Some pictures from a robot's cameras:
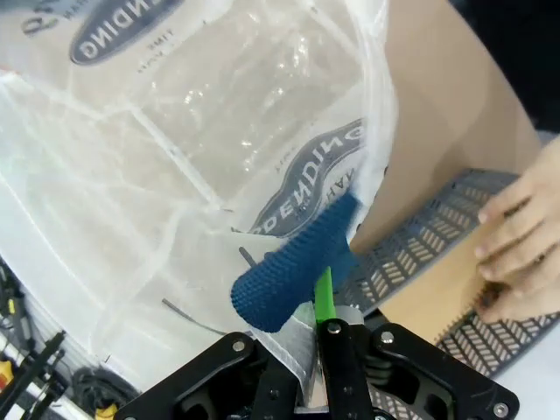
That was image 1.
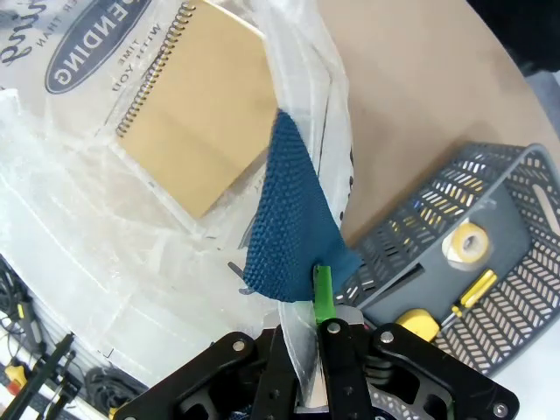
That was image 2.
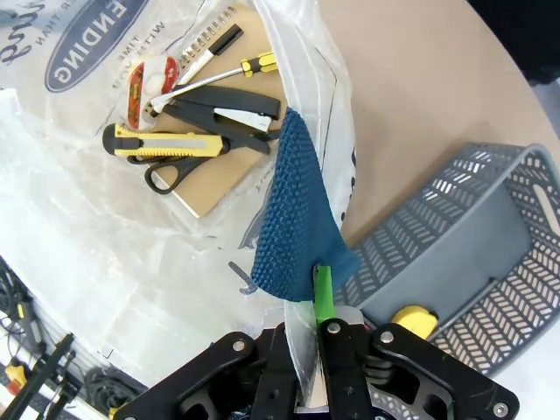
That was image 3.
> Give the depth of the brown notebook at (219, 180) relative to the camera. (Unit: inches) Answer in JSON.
{"estimate_in": 13.5}
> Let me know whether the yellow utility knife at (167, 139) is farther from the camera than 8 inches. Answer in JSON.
{"estimate": true}
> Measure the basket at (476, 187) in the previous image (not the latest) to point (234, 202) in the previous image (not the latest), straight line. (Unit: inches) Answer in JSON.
{"estimate_in": 10.3}
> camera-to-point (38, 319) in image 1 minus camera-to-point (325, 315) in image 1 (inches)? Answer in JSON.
{"estimate_in": 20.4}
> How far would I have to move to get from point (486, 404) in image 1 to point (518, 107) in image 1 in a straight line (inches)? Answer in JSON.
{"estimate_in": 17.3}
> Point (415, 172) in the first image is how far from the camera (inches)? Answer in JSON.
{"estimate_in": 14.4}
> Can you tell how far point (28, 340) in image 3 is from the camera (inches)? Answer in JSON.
{"estimate_in": 25.5}
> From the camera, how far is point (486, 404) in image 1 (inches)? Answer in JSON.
{"estimate_in": 2.4}
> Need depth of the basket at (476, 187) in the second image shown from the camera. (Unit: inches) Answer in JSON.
{"estimate_in": 9.6}
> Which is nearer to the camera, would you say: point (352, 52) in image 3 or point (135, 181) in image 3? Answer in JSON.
{"estimate": "point (352, 52) in image 3"}
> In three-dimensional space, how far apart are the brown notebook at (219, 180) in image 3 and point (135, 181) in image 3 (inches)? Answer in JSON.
{"estimate_in": 4.6}
